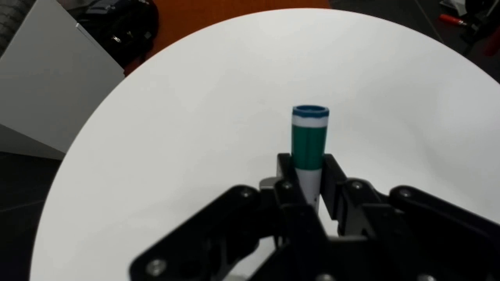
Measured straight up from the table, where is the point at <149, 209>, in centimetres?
0.0 centimeters
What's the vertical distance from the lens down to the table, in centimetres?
32.5 centimeters
